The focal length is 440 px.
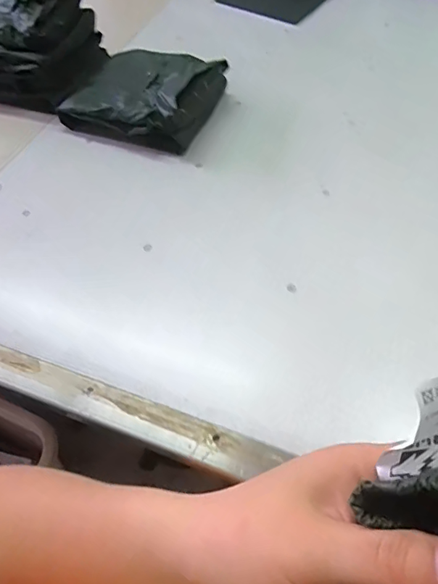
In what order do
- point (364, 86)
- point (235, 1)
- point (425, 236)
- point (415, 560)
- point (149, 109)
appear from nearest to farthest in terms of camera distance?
point (415, 560)
point (425, 236)
point (149, 109)
point (364, 86)
point (235, 1)

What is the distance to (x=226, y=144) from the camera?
87.6cm

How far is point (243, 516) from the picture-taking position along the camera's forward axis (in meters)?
0.17

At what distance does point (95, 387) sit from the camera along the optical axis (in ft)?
1.93

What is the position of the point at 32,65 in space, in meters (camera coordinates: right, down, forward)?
(-0.376, -0.456, 0.892)

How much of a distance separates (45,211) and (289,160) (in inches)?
18.12

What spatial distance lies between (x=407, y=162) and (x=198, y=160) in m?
0.39

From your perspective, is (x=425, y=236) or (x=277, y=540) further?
(x=425, y=236)

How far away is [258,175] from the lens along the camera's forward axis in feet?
2.72

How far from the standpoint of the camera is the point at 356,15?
112.8cm

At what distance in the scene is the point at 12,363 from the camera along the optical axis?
2.032 ft

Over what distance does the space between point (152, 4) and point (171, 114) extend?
83.5 centimetres

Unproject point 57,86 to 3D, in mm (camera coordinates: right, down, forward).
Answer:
(-357, -453, 977)

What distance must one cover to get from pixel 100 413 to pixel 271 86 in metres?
0.76

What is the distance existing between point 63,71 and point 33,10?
4.78 inches

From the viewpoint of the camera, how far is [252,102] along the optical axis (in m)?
0.94

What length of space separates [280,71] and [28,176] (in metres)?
0.59

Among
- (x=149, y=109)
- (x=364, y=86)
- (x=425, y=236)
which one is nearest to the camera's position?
(x=425, y=236)

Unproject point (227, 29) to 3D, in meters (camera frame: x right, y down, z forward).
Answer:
(0.021, -0.658, 1.114)

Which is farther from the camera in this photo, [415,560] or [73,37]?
[73,37]

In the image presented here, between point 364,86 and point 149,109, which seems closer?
point 149,109

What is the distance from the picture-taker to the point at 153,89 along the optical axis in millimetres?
881

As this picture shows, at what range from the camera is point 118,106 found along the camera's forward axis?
2.827ft
